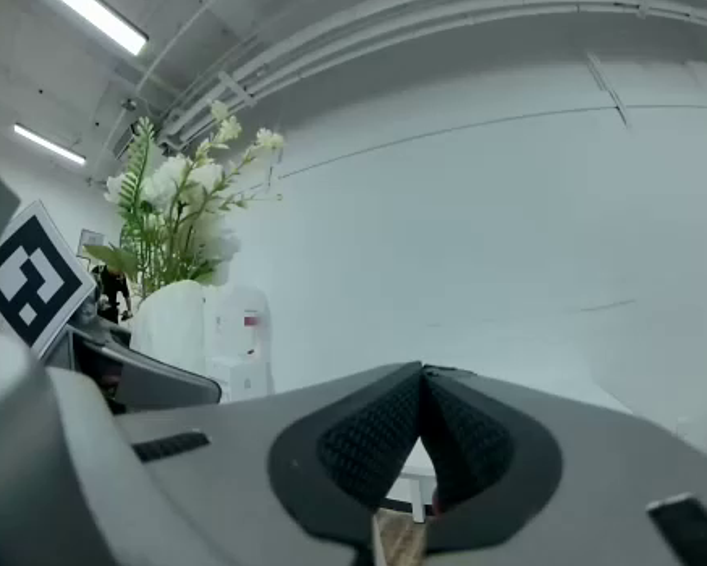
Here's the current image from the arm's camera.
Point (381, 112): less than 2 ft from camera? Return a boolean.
false
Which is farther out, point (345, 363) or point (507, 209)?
point (345, 363)
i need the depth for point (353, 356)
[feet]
5.0
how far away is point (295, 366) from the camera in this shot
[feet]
5.8
